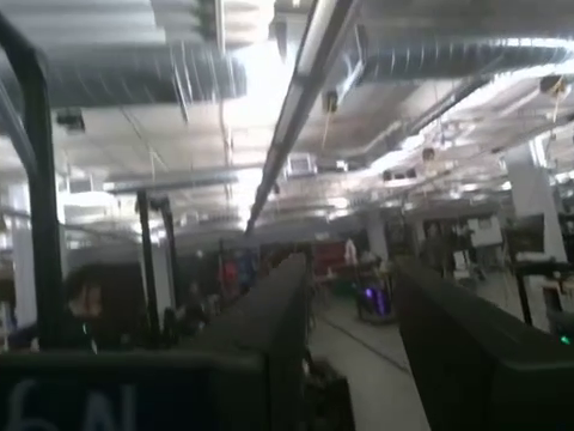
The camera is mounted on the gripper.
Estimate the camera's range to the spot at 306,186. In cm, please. 603.9
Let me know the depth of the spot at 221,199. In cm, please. 559.7
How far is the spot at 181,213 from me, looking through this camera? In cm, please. 563.9
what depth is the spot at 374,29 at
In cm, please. 302.8
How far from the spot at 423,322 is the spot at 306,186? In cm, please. 598.2
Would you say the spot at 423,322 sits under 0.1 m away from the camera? Yes
